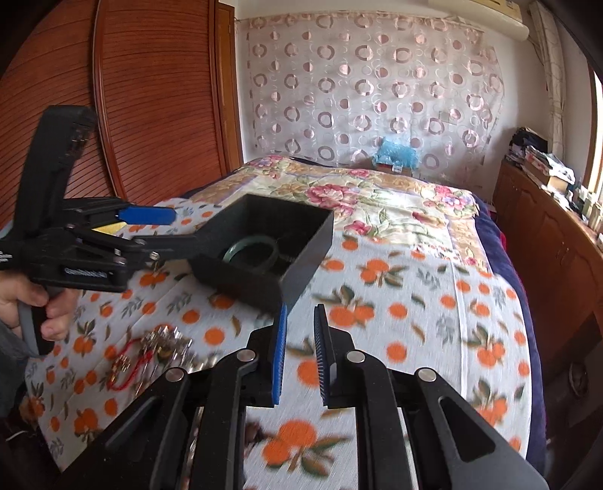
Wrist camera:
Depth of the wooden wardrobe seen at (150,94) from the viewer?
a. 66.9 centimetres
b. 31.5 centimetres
a
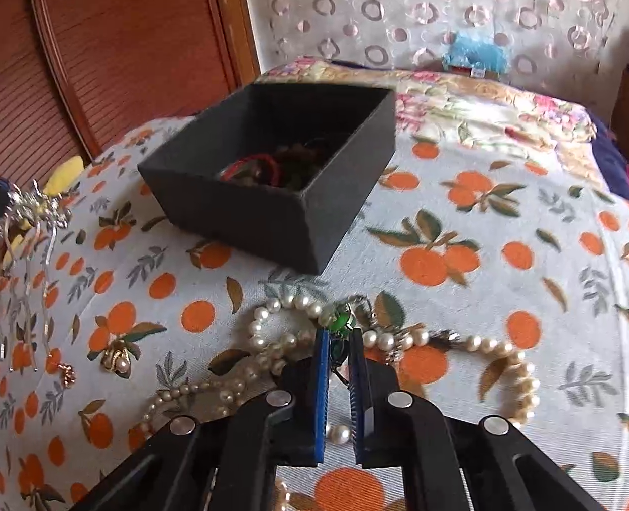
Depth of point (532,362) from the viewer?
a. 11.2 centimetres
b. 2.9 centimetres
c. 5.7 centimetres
a
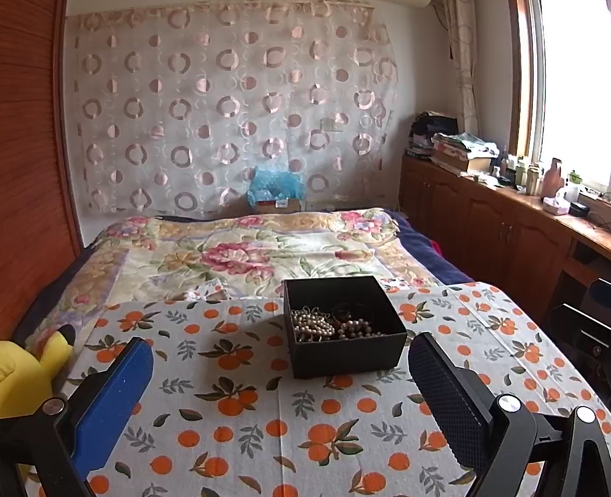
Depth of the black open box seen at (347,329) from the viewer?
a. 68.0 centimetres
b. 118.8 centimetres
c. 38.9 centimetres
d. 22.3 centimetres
c
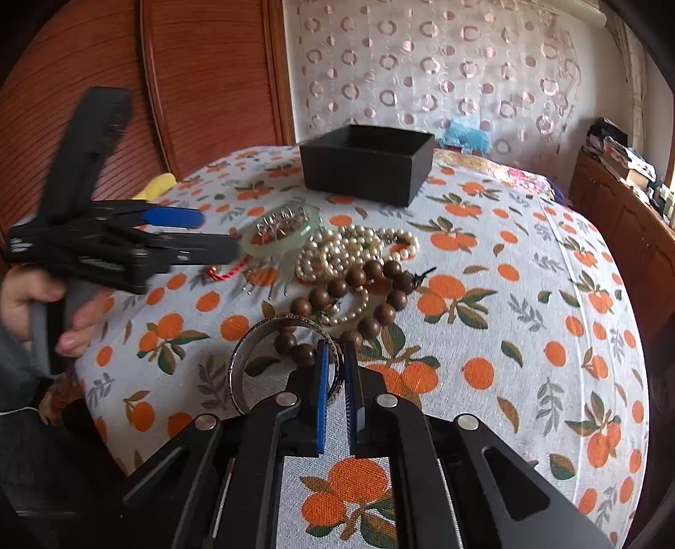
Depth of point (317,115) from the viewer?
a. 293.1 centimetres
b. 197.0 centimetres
b
